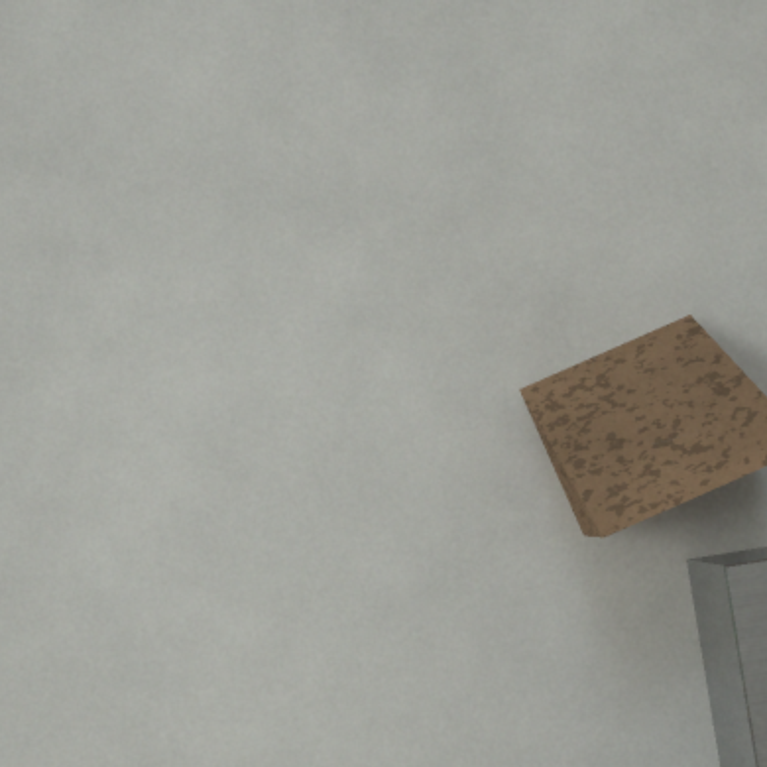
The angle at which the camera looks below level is 83 deg.
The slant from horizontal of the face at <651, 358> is 58 deg.
